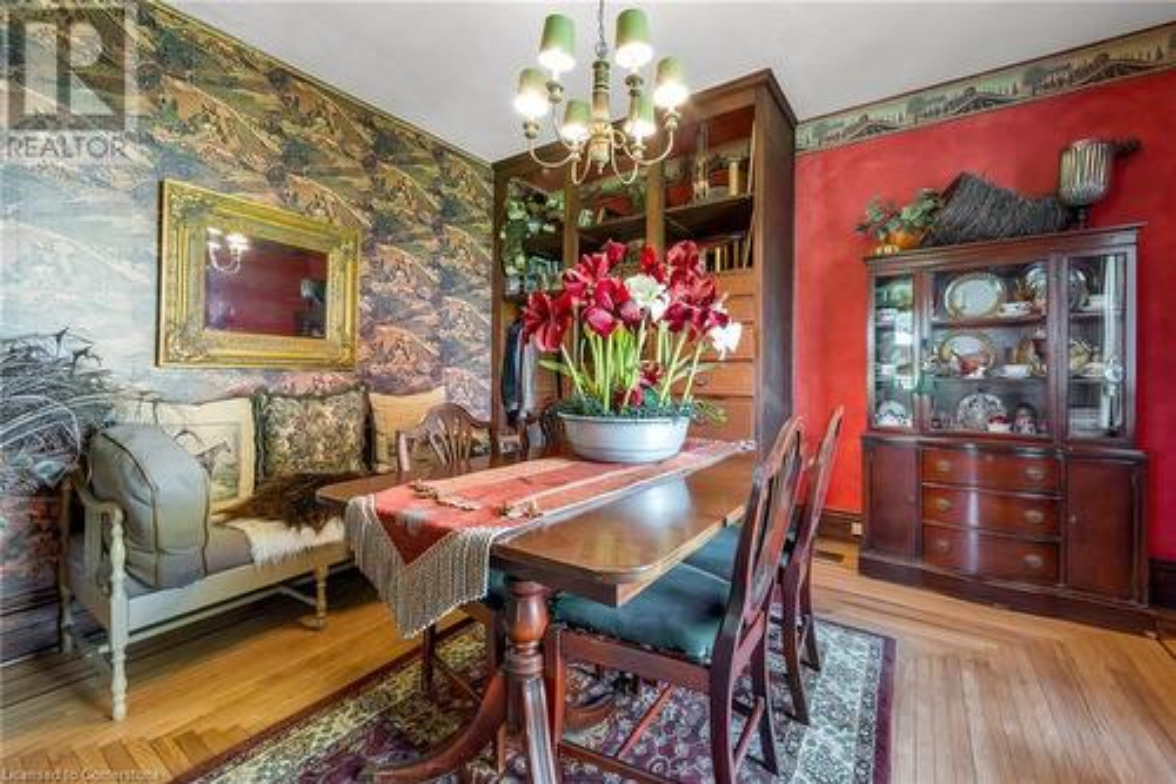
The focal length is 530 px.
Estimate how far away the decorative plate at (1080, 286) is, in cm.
242.8
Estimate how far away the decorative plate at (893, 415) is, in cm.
286.3
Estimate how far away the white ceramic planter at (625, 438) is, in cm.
157.3
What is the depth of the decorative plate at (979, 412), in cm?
270.1
